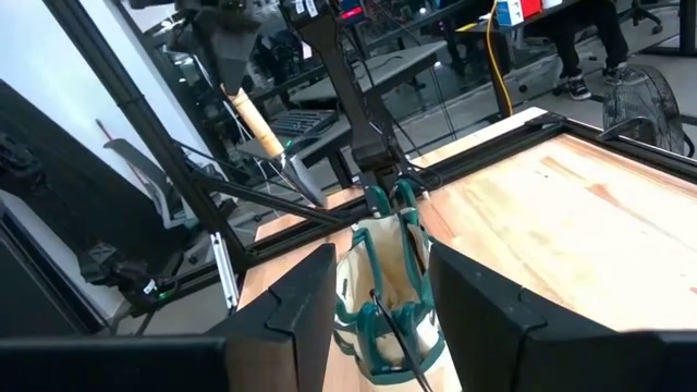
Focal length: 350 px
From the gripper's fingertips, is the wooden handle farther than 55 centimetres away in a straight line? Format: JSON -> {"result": false}
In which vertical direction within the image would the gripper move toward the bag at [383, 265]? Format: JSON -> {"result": "down"}
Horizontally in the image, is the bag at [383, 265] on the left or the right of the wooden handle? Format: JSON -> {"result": "right"}
